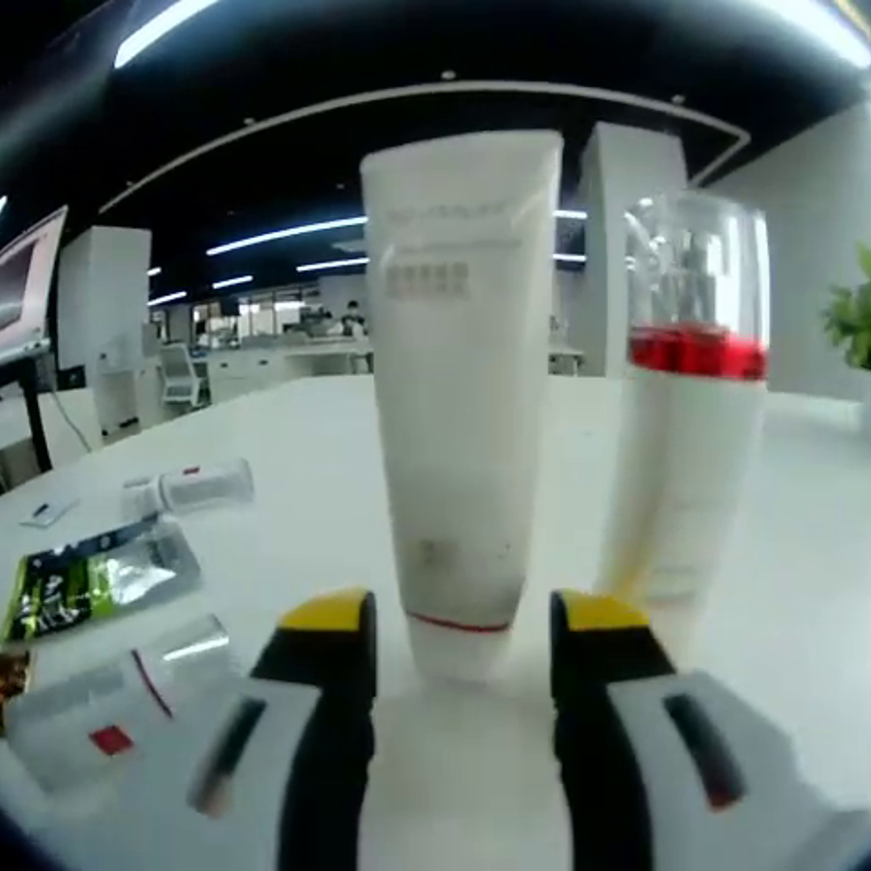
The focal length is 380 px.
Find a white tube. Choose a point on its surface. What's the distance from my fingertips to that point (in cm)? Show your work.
Where the fingertips would meet: at (490, 585), depth ~ 12.8 cm
White tube: at (458, 207), depth ~ 8.8 cm
Ahead = object depth - fingertip depth = 8.8 - 12.8 = -4.0 cm
Right of the fingertips ~ -1.1 cm
Down from the fingertips ~ -11.4 cm
Distance = sqrt(ahead**2 + right**2 + down**2) = sqrt((-4.0)**2 + (-1.1)**2 + (-11.4)**2) = 12.1 cm
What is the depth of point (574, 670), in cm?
7.0
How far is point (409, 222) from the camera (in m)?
0.091
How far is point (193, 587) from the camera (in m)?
0.163
